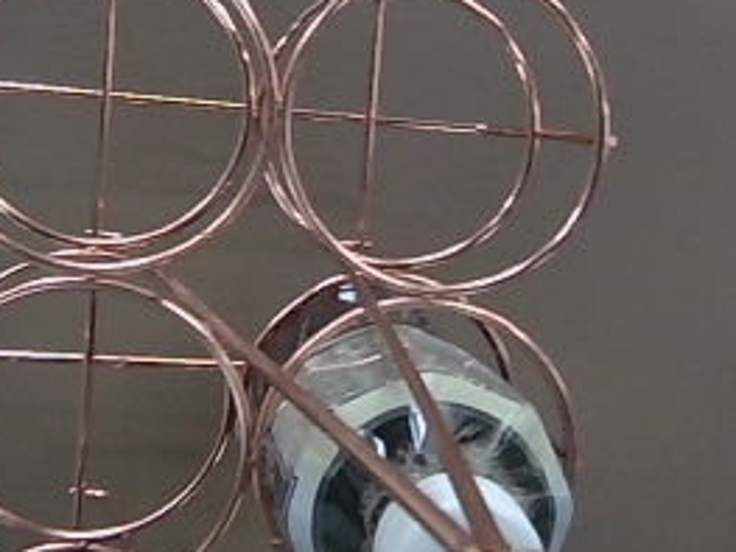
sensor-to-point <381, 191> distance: 51.7 cm
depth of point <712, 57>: 53.1 cm
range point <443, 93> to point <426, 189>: 3.9 cm
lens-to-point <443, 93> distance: 51.9 cm
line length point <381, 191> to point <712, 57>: 14.8 cm
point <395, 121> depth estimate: 51.4 cm
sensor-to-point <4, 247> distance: 49.6 cm
